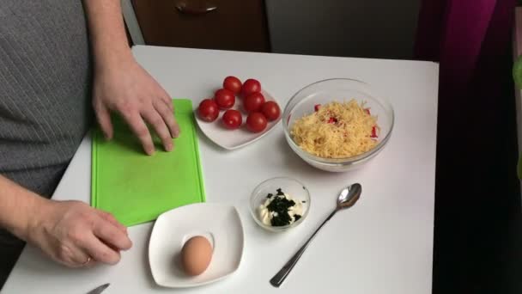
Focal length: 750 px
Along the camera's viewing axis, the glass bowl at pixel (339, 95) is forty-eight inches out.
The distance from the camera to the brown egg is forty inches.
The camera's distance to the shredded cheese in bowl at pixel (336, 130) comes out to forty-four inches.
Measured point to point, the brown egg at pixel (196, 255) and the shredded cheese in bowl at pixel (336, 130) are eleven inches apart.
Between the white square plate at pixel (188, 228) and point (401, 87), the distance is sixteen inches.
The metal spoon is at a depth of forty-two inches.
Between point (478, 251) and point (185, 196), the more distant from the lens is point (478, 251).
